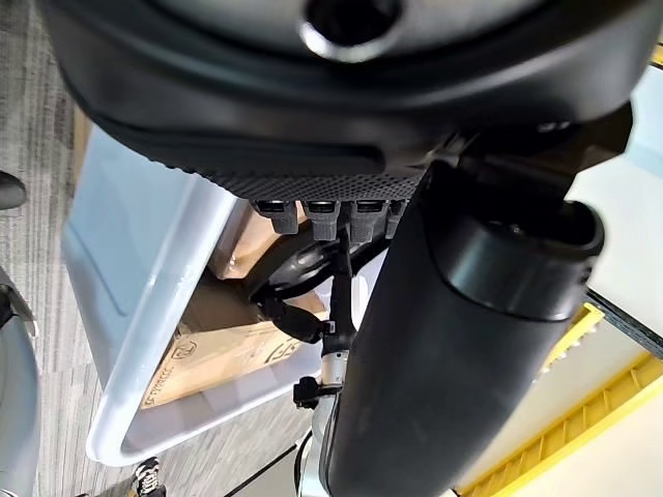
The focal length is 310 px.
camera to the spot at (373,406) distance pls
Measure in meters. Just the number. 0.070
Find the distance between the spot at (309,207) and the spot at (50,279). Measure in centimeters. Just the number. 79.2
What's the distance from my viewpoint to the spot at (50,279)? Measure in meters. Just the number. 0.644
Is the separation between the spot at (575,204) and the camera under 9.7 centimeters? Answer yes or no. Yes.
